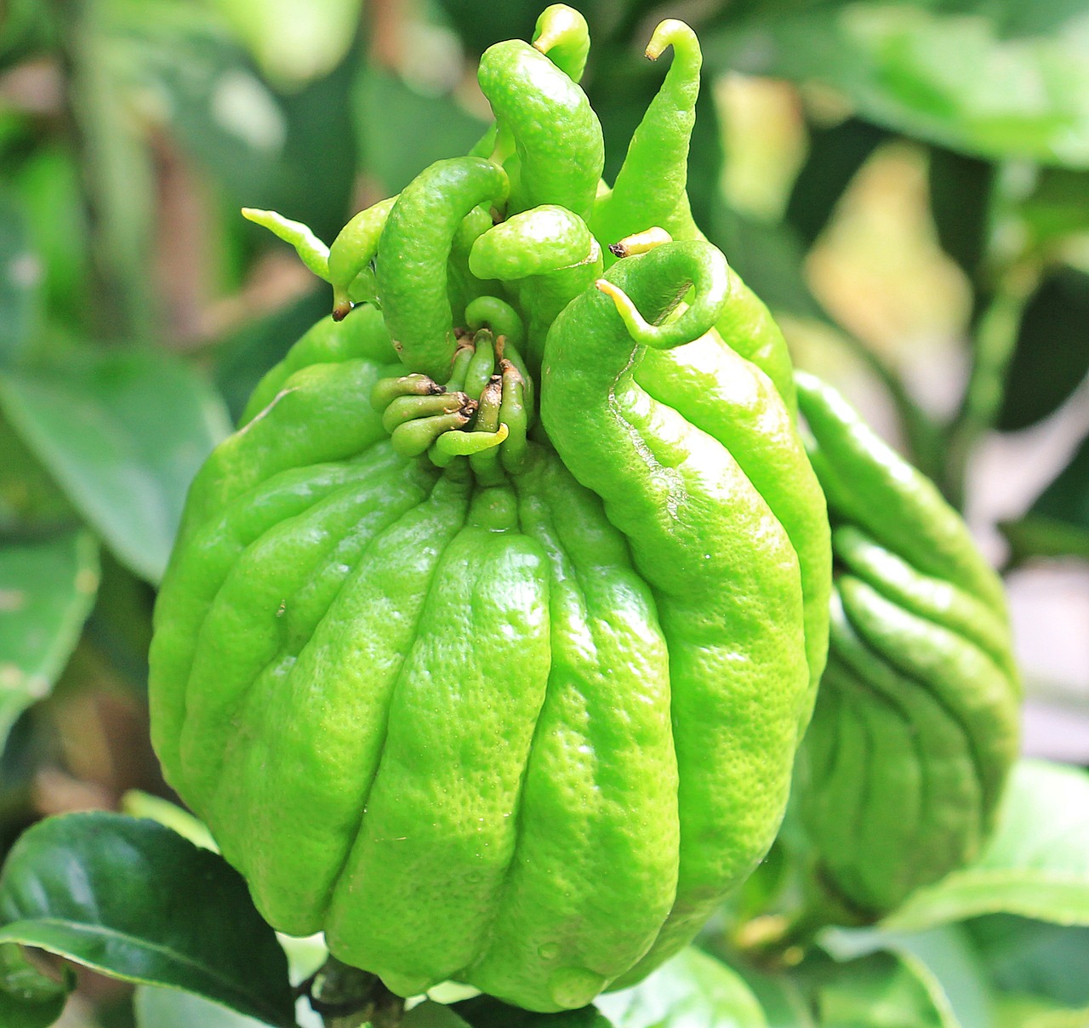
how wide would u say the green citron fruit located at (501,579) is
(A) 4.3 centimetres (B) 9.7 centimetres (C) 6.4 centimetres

B

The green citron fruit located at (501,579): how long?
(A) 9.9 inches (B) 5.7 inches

B

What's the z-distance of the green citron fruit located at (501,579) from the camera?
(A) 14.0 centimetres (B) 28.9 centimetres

B

